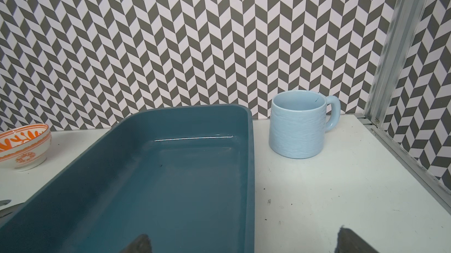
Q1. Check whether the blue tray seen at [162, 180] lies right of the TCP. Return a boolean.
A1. false

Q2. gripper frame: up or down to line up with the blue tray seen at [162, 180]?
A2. Shift down.

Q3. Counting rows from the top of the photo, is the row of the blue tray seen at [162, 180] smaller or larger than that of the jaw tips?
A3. The row number is smaller for the blue tray seen at [162, 180].

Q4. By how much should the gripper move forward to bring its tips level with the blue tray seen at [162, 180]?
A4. 6.9 inches in the pointing direction.

